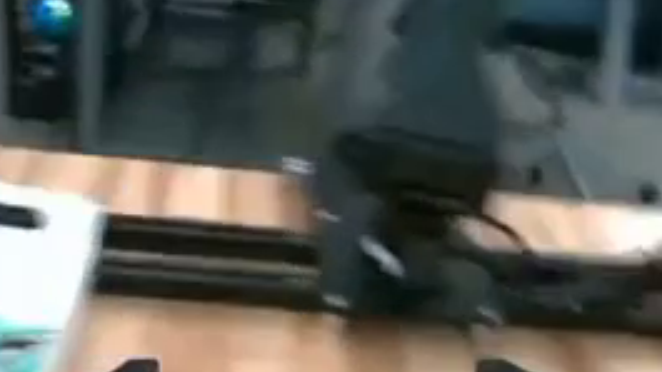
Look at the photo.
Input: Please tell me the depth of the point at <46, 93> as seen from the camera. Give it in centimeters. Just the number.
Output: 230
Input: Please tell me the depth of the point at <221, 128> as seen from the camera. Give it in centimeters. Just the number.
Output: 220
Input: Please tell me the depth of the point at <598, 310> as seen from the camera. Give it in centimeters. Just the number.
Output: 59
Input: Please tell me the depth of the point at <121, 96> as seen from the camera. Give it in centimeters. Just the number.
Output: 226
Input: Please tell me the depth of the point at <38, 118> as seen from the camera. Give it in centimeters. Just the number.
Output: 235
